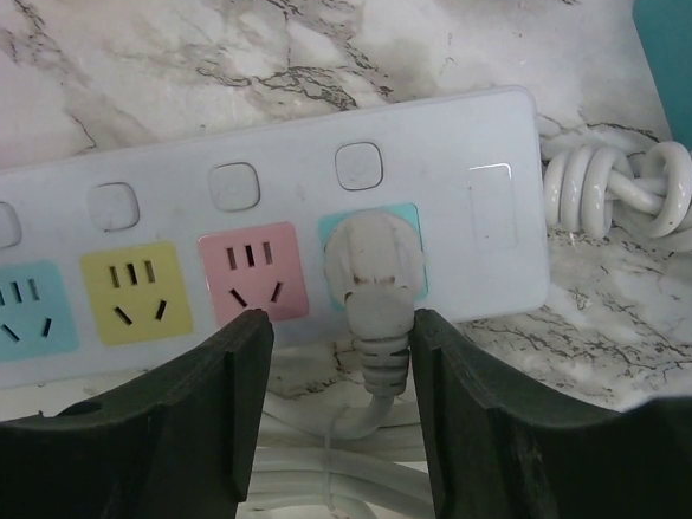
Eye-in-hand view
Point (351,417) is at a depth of 155 mm.
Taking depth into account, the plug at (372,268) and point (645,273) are 129 mm apart.
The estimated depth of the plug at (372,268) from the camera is 137 mm.
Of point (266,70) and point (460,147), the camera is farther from point (266,70).
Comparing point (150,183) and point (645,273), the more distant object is point (645,273).
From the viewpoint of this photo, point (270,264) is 160 mm away.
